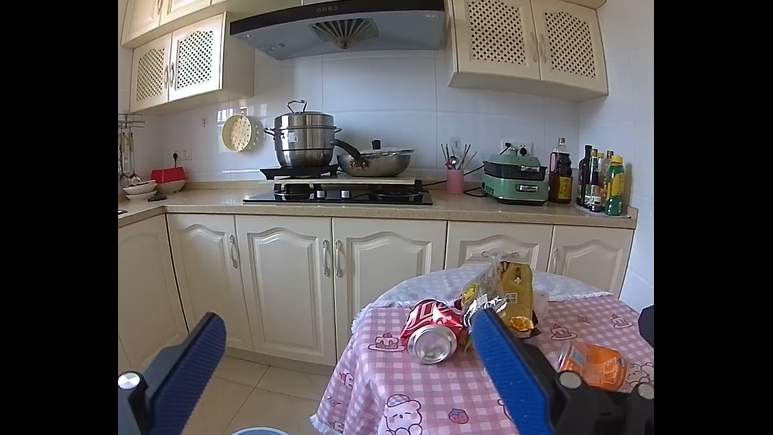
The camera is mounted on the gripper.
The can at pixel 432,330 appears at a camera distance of 39.7 centimeters.
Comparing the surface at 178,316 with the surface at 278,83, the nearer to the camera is the surface at 178,316.
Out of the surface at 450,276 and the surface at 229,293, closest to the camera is the surface at 450,276.
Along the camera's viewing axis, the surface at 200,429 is 84.7 centimeters out.
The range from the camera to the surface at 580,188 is 121.5 centimeters.
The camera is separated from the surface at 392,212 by 108.9 centimeters.
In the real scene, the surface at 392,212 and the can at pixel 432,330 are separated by 71.3 centimeters, point to point.
